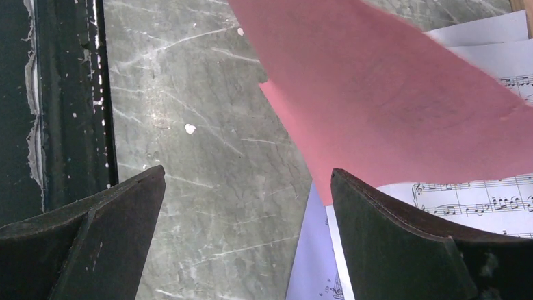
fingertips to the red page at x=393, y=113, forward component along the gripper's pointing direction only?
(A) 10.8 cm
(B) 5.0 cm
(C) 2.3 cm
A

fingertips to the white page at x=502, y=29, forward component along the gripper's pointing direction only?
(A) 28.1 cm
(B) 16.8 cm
B

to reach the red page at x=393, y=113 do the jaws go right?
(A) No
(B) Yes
B

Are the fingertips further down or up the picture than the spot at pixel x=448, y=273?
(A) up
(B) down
A

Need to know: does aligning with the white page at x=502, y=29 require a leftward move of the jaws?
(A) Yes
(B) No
B

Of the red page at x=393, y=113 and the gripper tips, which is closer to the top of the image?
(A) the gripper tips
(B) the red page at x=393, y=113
B

